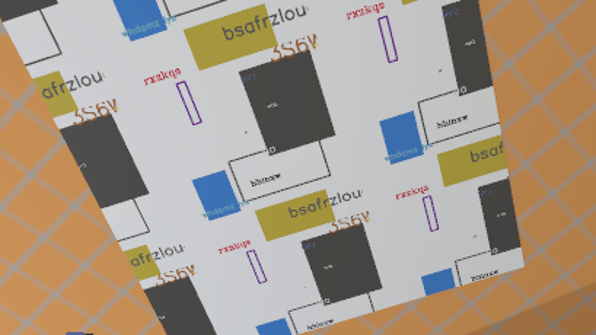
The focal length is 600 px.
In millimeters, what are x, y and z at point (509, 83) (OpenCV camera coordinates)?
(106, -42, 299)

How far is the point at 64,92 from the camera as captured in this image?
286 mm

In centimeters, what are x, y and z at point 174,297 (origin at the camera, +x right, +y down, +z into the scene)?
(-7.0, 7.3, 33.9)

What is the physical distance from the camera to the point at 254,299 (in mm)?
343

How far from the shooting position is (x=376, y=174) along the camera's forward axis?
315 millimetres

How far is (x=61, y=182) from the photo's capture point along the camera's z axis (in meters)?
0.30

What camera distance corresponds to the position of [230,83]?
0.29 meters

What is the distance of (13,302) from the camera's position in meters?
0.33

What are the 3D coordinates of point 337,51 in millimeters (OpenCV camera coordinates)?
(19, -55, 286)

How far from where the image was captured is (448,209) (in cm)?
32.7

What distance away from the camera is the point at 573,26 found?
0.948 feet

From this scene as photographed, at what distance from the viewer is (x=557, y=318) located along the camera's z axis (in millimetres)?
365
